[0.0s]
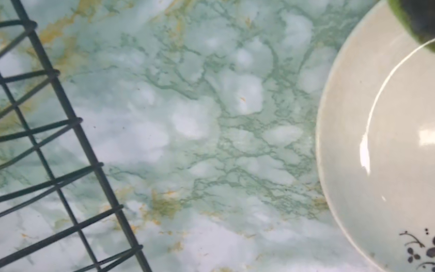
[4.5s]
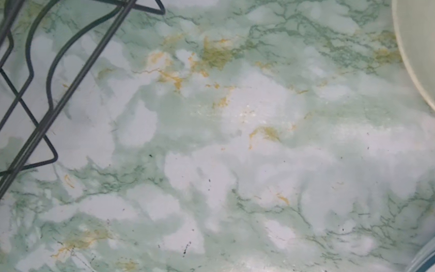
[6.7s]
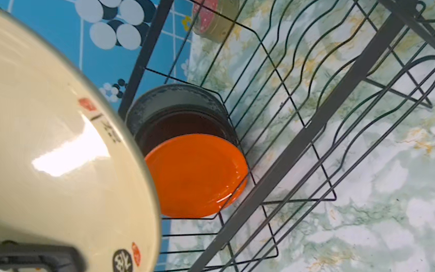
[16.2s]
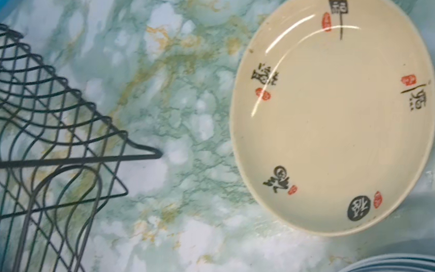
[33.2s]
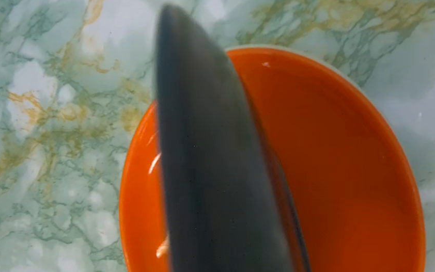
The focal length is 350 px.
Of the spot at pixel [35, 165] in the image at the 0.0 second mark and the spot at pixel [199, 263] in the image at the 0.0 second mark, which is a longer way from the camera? spot at pixel [35, 165] in the image at the 0.0 second mark
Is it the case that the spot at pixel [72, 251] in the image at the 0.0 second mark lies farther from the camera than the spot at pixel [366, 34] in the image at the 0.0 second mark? Yes
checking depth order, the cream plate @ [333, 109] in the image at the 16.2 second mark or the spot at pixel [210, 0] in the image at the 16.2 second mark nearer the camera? cream plate @ [333, 109] in the image at the 16.2 second mark
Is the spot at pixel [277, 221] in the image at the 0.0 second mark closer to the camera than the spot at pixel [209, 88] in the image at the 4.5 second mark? Yes
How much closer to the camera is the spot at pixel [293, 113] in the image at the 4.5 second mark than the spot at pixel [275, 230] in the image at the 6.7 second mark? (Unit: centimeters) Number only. 25
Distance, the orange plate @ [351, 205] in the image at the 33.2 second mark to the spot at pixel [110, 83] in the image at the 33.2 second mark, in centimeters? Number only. 17
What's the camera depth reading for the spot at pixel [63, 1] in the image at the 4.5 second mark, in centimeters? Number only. 30
